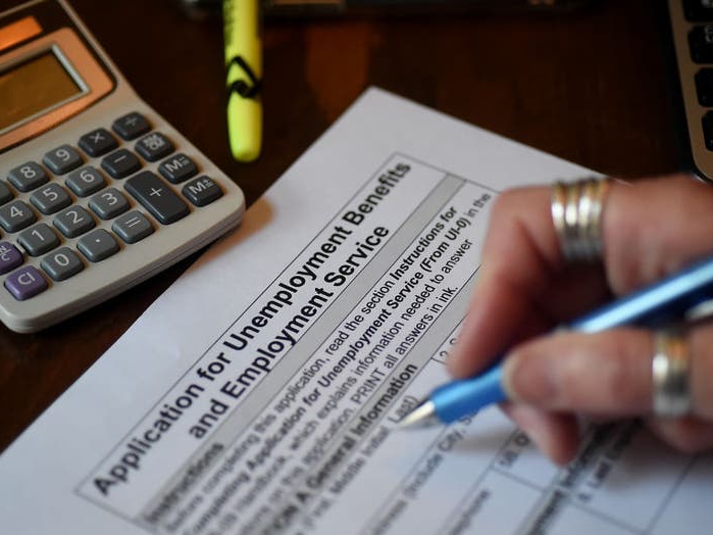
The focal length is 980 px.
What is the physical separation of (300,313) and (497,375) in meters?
0.11

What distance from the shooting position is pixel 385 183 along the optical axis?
0.50 meters

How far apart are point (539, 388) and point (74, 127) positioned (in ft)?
0.94

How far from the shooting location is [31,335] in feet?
1.47

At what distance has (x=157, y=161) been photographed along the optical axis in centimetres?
49

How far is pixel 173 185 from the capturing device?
48cm

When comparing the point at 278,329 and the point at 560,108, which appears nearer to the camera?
the point at 278,329

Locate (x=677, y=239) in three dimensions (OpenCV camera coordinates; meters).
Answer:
(0.12, -0.01, 0.36)

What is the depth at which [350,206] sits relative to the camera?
1.62 feet

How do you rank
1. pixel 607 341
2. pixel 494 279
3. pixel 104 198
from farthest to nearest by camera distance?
pixel 104 198, pixel 494 279, pixel 607 341

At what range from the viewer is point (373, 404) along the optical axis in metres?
0.42

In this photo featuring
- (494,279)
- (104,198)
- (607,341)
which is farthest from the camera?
(104,198)

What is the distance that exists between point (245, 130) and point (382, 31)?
114 mm

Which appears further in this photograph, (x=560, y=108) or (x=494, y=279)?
(x=560, y=108)

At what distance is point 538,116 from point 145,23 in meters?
0.23

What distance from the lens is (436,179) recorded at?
1.65 ft

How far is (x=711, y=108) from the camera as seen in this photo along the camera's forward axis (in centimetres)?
48

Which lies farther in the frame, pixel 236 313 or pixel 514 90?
pixel 514 90

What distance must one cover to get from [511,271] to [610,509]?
0.10 m

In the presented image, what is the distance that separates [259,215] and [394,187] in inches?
2.8

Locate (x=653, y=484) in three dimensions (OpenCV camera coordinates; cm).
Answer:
(12, 9, 39)

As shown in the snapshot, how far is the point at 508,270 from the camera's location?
39 centimetres

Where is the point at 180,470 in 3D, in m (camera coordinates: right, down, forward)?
(-0.07, 0.08, 0.40)
